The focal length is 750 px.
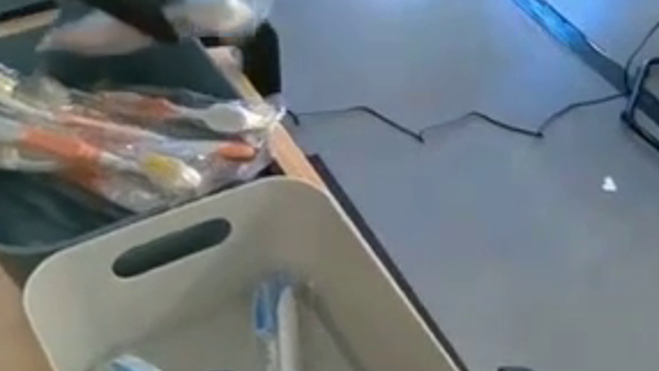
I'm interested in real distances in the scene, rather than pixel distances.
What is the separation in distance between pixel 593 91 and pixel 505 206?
1.604 feet

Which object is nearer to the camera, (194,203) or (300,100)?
(194,203)

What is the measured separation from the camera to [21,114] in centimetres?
41.5

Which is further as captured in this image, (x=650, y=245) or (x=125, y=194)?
(x=650, y=245)

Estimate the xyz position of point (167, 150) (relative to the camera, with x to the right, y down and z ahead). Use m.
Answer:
(-0.076, -0.016, 0.351)

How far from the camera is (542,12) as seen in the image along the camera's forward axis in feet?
7.025

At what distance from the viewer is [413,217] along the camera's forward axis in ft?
5.196

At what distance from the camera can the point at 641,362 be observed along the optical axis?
1.364 meters

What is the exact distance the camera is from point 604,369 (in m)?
1.348

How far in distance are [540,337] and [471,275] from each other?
0.182 metres

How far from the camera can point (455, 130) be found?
5.841 feet

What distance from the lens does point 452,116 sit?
1.813 metres

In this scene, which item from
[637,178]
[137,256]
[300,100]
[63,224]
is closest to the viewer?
[137,256]

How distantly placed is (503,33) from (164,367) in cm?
186.2

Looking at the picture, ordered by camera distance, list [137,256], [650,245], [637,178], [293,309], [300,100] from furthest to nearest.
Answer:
[300,100] > [637,178] > [650,245] > [293,309] > [137,256]

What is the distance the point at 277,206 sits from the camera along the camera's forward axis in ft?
1.138

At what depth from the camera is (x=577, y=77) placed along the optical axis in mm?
1942

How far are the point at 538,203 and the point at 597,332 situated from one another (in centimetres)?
33.2

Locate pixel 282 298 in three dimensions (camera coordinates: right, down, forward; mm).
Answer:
(-23, 55, 360)

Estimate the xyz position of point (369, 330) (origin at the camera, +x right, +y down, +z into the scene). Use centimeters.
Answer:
(1.8, 6.6, 33.3)

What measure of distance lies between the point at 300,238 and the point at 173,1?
122 mm

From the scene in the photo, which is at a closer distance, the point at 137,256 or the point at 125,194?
the point at 137,256

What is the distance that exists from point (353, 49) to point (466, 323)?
33.98 inches
